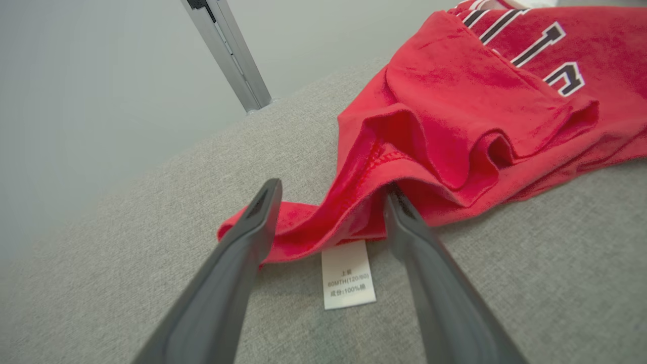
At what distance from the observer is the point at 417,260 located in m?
0.07

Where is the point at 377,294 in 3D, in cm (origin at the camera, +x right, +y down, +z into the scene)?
(2.7, 6.0, 12.2)

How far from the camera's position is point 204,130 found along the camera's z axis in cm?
59.3

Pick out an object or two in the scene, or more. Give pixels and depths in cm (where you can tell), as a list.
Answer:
- red hem (303, 233)
- white care label (348, 275): 13.2 cm

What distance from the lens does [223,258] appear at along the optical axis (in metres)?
0.07

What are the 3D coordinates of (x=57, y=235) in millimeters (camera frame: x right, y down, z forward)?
(-284, 66, 247)

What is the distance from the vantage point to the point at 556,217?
12.3cm

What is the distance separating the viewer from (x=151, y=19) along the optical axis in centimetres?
43.6

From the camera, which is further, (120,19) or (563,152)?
(120,19)

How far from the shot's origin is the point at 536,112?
15.7 cm

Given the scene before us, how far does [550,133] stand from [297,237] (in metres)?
0.16

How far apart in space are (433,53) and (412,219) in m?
0.19

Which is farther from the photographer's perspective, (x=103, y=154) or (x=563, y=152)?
(x=103, y=154)

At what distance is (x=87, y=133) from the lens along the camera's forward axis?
0.48 meters

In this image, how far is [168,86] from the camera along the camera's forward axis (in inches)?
19.99

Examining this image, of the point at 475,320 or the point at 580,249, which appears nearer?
the point at 475,320

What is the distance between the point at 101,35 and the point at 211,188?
43.9cm

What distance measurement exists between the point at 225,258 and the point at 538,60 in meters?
0.24
